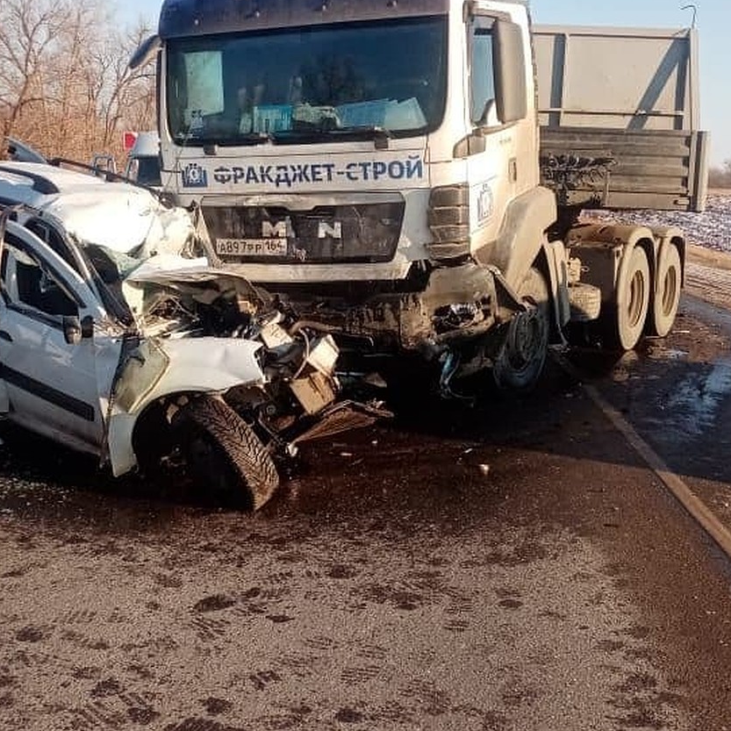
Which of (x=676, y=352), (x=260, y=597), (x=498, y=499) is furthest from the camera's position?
(x=676, y=352)

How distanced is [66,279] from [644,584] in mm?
3609

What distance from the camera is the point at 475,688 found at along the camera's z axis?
3534 mm

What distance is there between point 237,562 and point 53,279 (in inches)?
87.5

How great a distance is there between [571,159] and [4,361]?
5957mm

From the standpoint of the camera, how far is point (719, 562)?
185 inches

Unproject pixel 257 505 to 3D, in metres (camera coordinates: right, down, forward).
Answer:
(-0.61, 0.78, 5.27)

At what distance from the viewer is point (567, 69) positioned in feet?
32.9

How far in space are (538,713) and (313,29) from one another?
4847mm

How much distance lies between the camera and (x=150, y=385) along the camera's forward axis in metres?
5.11

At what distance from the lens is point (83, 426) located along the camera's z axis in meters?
5.46

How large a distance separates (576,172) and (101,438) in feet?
19.5

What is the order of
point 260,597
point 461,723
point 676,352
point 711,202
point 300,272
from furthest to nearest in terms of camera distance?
point 711,202 > point 676,352 > point 300,272 > point 260,597 > point 461,723

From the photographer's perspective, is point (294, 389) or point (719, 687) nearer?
point (719, 687)

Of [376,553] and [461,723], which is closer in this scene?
[461,723]

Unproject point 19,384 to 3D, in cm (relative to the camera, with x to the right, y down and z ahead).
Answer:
(-220, 12, 587)

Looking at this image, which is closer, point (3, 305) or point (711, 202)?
point (3, 305)

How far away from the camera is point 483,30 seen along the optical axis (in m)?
6.55

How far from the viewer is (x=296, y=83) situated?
6529 mm

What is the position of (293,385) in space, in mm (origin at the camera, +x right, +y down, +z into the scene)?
(-436, 120, 5643)

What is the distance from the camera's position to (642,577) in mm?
4535

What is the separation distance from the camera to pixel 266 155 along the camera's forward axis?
653 cm

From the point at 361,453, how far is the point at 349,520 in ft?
3.99
